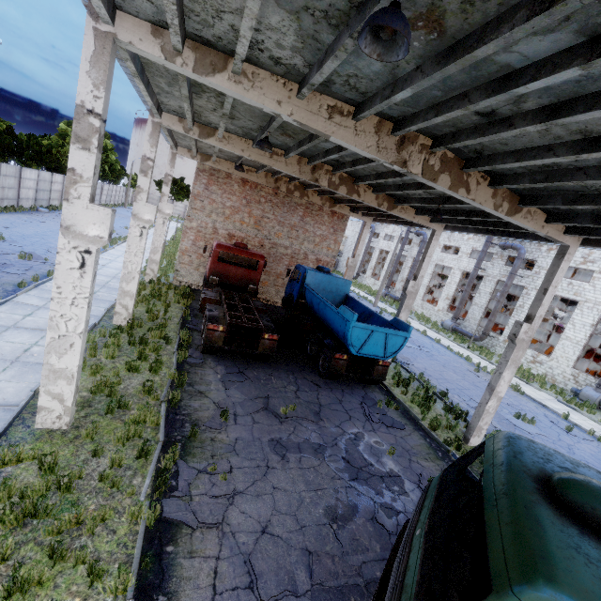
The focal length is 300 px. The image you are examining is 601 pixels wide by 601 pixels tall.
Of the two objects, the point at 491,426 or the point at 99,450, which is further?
the point at 491,426

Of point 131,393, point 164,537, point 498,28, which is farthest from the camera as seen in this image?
point 131,393

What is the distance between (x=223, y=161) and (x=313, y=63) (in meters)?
13.9

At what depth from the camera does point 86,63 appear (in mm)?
4914

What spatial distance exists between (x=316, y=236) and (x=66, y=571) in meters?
19.6

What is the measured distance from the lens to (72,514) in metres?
5.03

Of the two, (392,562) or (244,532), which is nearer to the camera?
(392,562)

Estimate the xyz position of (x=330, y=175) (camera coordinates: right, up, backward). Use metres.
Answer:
(1.24, 5.26, -12.60)

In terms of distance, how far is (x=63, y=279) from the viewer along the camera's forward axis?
572cm

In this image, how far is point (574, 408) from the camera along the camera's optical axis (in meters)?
19.2

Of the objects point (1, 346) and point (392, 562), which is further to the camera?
point (1, 346)

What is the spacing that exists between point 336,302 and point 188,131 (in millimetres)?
10786

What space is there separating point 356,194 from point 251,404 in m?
9.62

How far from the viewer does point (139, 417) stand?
7262 millimetres

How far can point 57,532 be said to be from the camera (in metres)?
4.66

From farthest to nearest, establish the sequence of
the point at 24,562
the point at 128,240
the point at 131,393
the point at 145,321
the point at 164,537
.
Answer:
the point at 145,321 > the point at 128,240 > the point at 131,393 > the point at 164,537 > the point at 24,562

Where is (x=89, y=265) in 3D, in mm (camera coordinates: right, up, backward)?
(-4053, 677, -5777)

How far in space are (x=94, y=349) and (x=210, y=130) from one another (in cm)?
844

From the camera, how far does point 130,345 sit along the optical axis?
10.6 metres

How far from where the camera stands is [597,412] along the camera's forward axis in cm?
2030

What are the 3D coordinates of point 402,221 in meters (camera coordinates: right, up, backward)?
(6.22, 4.84, -18.34)

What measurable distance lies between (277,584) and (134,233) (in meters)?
11.1

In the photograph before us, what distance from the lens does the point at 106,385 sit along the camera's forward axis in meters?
8.12
